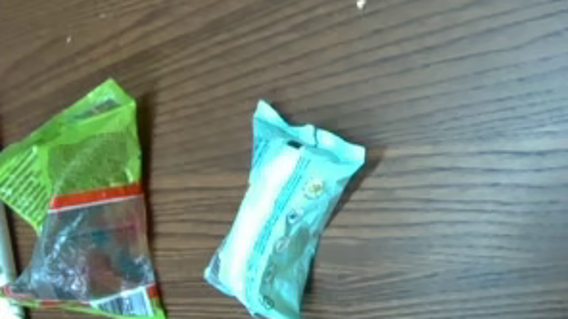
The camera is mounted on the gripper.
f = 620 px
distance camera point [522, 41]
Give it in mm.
334 mm
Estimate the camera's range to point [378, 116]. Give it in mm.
371 mm
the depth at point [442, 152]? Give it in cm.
35.3 cm
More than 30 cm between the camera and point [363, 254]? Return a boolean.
true
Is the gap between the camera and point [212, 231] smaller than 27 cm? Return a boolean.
false
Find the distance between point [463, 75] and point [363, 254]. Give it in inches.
4.7 in
